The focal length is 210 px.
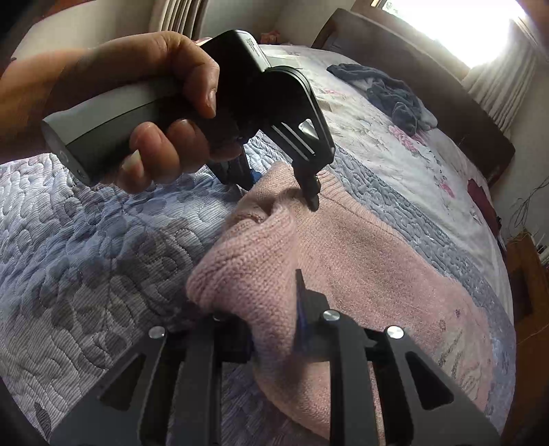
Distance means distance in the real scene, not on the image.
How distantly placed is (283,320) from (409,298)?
0.16 meters

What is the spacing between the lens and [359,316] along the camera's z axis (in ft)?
0.50

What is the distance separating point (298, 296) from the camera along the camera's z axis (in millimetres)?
94

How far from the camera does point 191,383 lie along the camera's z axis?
0.04 m

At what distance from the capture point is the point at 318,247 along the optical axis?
0.615 feet

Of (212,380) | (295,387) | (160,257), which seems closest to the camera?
(212,380)

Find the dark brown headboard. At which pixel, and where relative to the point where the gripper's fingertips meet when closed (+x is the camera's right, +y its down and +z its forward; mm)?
(429, 86), offset (1086, -1014, 806)

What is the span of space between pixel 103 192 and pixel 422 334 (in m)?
0.33

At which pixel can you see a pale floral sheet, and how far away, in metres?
[395,148], 0.545 metres

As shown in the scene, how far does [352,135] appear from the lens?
0.45 meters

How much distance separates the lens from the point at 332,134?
1.349ft

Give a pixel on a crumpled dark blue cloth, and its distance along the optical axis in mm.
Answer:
(395, 93), 794 mm

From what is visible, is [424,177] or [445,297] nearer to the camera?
[445,297]

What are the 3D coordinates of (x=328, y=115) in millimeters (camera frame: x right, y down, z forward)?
(137, -281, 477)

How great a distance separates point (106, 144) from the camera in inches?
2.39

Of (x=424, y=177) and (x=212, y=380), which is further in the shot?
(x=424, y=177)

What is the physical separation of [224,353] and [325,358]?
3.6 cm

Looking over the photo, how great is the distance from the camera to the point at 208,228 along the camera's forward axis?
17.4 centimetres

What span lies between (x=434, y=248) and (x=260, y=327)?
383 millimetres

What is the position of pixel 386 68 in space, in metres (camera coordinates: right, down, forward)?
(0.800, -1.119, 1.040)
